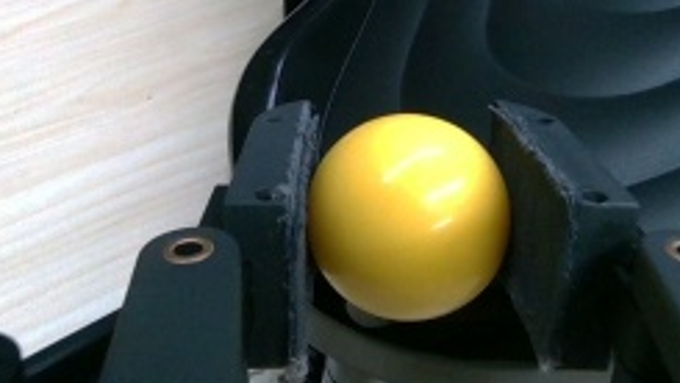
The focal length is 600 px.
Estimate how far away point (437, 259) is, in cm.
8.3
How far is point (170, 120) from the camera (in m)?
0.283
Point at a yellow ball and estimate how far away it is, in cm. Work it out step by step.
Location: (409, 198)
Edge pixels: (409, 115), (409, 320)
Size in the image = 320 - 115 = 205 px
Physical size ~ 3.0 cm
Distance = focal length * physical size / size in the image = 600 * 3.0 / 205 = 8.8 cm
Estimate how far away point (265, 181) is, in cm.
7.9
